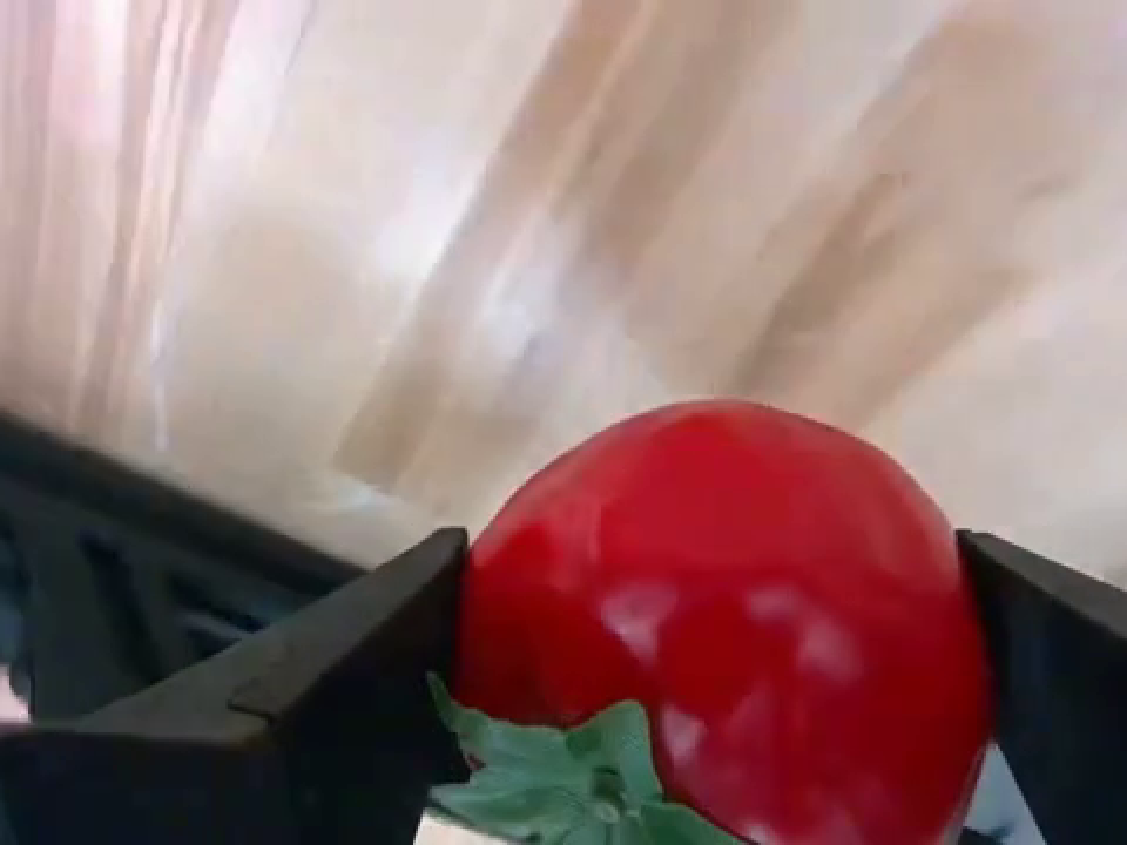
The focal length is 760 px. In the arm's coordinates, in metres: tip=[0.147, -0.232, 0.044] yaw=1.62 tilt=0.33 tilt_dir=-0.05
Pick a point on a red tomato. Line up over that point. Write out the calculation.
Red tomato: at (724, 616)
Spot straight below the gripper: (705, 346)
Offset right in the picture ≈ -0.001 m
Offset up in the picture ≈ 0.021 m (as if seen from straight overhead; perspective puts the point's pixel below the landing spot)
Picture right, in the arm's axes = (cos(yaw), sin(yaw)) = (cos(1.62), sin(1.62)) = (-0.049, 0.999)
Picture up, in the arm's axes = (-sin(yaw), cos(yaw)) = (-0.999, -0.049)
Move = offset right × picture right + offset up × picture up = -0.001 × (-0.049, 0.999) + 0.021 × (-0.999, -0.049) = (-0.021, -0.002) m
Target = tip + move = (0.147, -0.232) + (-0.021, -0.002) = (0.126, -0.234) m
Distance to move = √((-0.021)² + (-0.002)²) = 0.021 m
Already lined up (within 0.02 m)? 0.021 ≥ 0.02, so no
